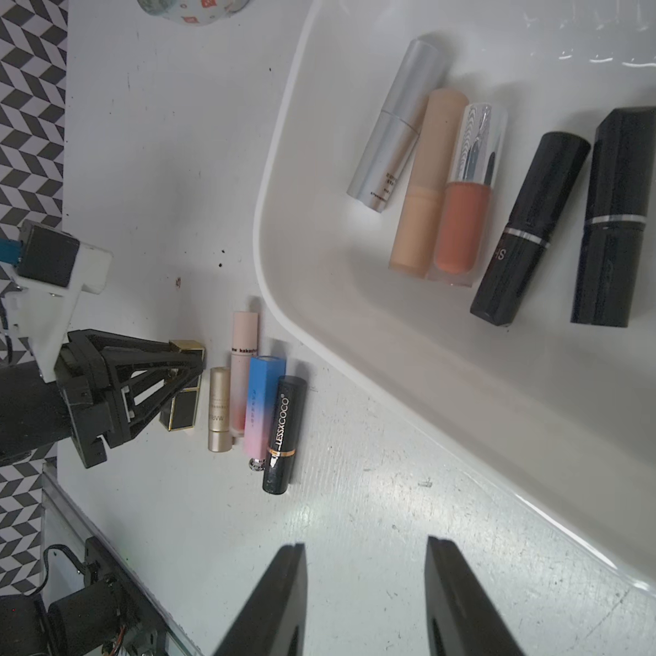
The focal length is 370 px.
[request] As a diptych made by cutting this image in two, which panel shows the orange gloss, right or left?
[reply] Right
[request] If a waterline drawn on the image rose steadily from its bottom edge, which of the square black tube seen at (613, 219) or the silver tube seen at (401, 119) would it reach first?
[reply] The square black tube
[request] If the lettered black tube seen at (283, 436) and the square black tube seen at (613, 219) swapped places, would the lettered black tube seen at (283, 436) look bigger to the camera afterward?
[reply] Yes
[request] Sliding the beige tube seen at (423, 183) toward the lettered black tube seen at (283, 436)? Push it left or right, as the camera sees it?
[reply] Left
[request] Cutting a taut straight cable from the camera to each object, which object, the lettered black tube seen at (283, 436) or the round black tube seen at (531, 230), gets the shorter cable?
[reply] The round black tube
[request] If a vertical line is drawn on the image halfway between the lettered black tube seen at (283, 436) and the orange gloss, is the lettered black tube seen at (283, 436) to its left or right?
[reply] Left
